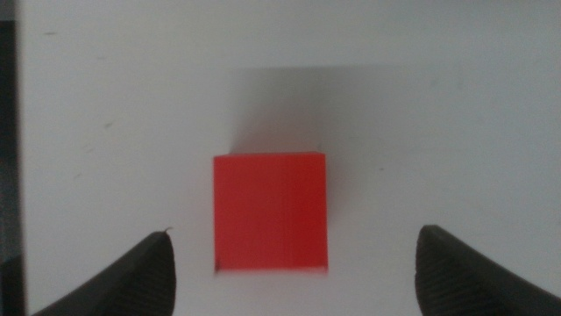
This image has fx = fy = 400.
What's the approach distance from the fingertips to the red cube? It's 58 millimeters.
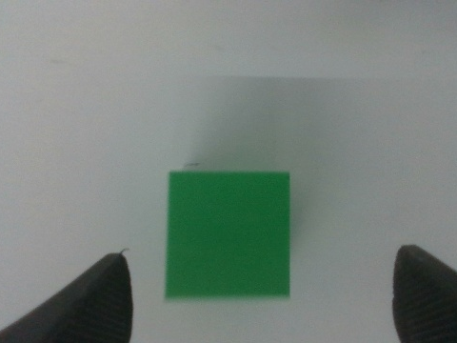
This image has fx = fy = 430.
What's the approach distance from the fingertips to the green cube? It's 51 millimeters.
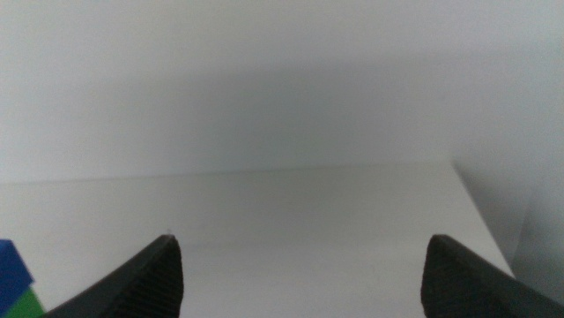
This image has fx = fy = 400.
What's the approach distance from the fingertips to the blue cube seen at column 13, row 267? It's 181 millimeters.
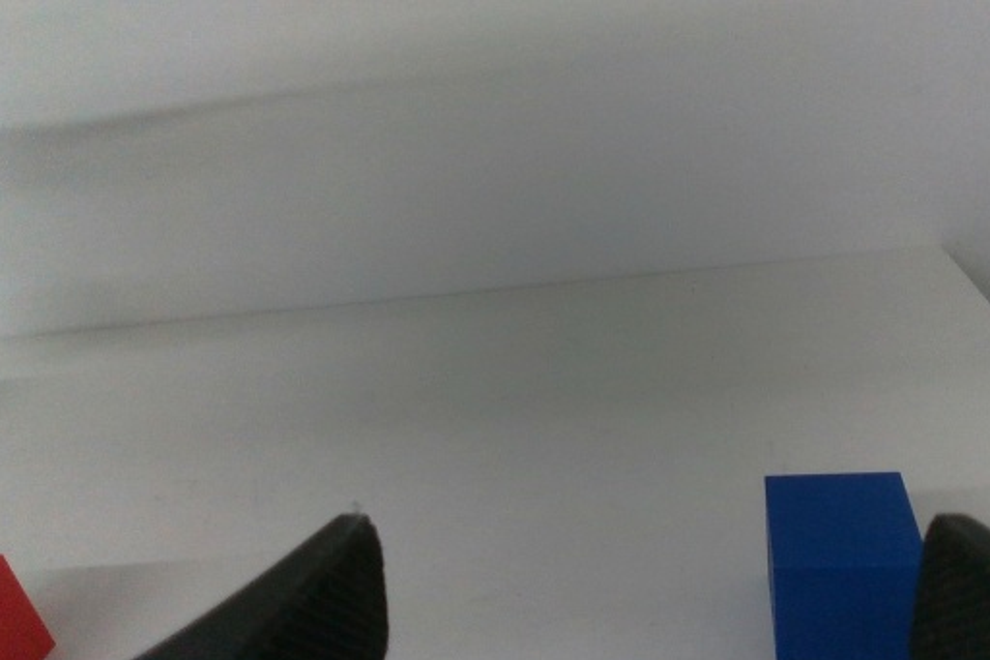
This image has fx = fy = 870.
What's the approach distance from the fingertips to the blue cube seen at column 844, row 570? It's 145 millimeters.
